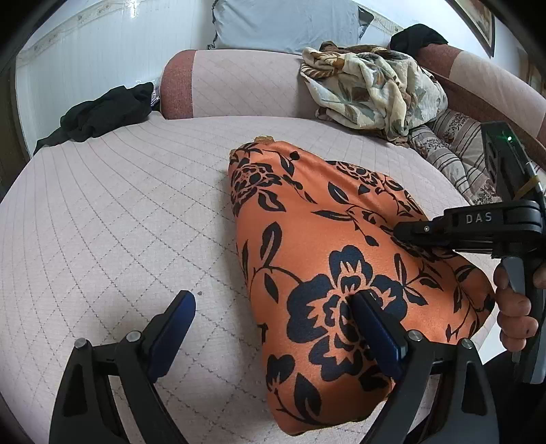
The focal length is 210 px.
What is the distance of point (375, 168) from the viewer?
38.2 cm

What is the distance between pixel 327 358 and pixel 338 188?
0.595ft

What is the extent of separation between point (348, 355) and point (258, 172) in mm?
169

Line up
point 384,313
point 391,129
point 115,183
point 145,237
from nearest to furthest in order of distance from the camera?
point 384,313, point 145,237, point 115,183, point 391,129

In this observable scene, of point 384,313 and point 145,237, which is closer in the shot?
point 384,313

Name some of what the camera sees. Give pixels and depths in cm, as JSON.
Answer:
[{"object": "orange floral garment", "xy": [324, 259], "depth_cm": 11.7}]

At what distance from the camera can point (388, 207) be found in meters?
0.211

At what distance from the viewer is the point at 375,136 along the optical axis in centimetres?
54.1

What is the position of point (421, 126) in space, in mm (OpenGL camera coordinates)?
(569, 412, -569)

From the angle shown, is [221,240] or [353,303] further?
[221,240]

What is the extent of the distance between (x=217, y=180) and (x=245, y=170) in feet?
0.287

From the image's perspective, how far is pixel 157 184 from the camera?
25.8cm

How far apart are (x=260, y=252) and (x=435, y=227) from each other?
5.77 inches

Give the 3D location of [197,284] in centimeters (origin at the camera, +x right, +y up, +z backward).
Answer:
(-6.6, -4.4, -17.4)

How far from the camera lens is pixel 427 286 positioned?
0.121 meters

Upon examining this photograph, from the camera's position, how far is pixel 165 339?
73mm

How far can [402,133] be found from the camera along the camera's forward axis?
43.5cm

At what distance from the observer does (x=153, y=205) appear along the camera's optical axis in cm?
22.9
